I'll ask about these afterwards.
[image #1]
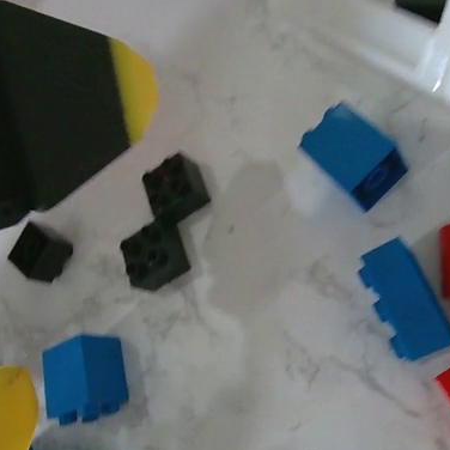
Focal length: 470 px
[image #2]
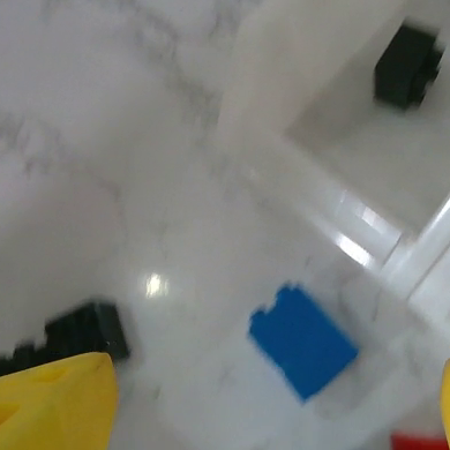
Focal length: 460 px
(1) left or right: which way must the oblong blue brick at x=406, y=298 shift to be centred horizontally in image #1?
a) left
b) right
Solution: a
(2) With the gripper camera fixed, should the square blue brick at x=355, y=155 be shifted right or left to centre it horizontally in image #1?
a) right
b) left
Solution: b
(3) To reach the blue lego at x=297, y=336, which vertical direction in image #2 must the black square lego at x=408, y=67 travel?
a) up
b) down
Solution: b
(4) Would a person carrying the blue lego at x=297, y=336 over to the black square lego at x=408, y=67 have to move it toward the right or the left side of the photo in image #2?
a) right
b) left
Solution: a
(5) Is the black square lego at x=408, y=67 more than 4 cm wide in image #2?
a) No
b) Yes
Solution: a
